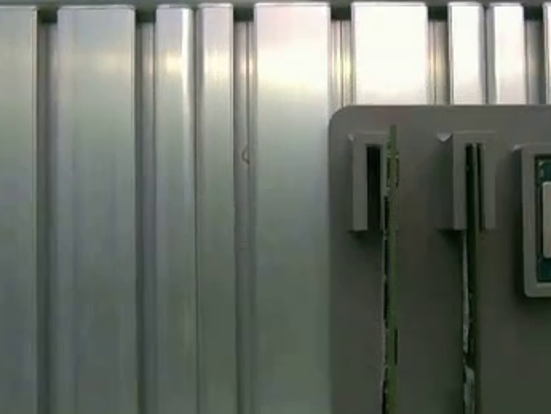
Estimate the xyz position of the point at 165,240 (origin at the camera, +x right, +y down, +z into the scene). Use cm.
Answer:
(-4.3, 1.3, 26.0)

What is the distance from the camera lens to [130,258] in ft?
0.857

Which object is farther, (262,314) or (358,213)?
(262,314)

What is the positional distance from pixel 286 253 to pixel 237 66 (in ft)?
0.260

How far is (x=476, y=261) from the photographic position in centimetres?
21.5

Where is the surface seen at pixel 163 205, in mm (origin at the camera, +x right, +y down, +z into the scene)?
(-44, -1, 261)

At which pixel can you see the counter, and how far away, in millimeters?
(91,299), 262 millimeters

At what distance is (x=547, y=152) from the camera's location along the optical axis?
8.92 inches

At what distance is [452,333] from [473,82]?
3.99 inches

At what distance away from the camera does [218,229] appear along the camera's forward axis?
258mm

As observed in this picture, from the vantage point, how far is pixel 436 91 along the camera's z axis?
0.254 meters

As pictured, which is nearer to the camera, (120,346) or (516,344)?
(516,344)

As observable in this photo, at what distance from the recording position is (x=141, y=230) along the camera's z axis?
0.263m

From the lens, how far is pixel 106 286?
0.859ft

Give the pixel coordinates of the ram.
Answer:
[388,299]

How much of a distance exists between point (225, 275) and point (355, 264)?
53 millimetres

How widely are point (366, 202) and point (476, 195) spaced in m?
0.039

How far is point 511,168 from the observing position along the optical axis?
0.773ft
